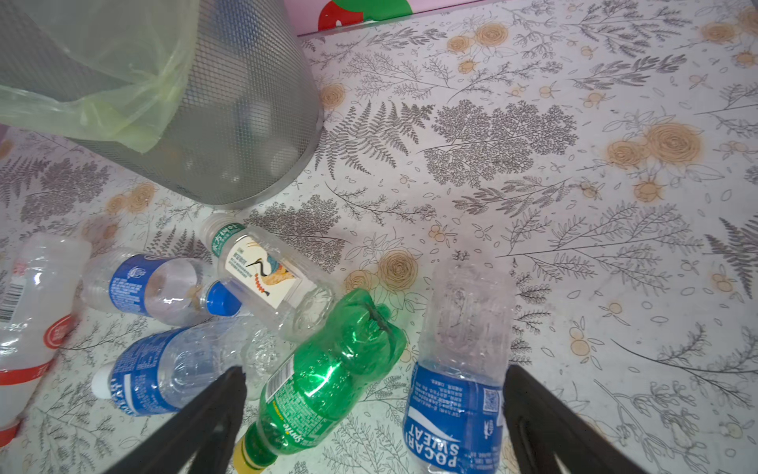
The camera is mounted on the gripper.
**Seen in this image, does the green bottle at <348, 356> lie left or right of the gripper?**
left

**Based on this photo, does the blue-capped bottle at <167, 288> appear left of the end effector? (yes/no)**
Yes

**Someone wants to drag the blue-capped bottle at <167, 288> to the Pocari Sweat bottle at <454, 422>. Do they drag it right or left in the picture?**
right

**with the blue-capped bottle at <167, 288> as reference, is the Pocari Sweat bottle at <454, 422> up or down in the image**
down

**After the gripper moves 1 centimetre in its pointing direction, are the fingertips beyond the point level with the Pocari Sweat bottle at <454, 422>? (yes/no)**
No

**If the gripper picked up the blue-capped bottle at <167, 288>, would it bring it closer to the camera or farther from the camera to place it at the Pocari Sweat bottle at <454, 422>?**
closer

